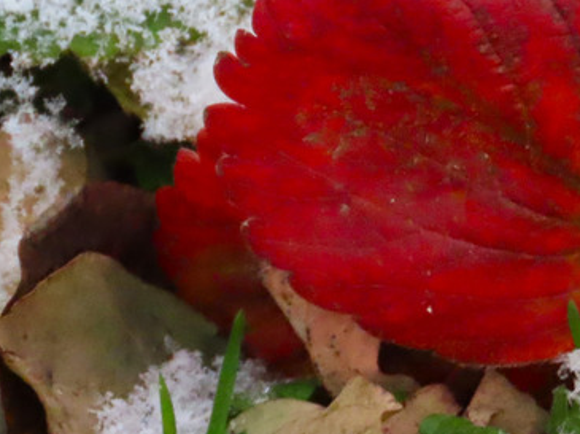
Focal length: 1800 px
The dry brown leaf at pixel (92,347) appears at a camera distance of 6 inches.
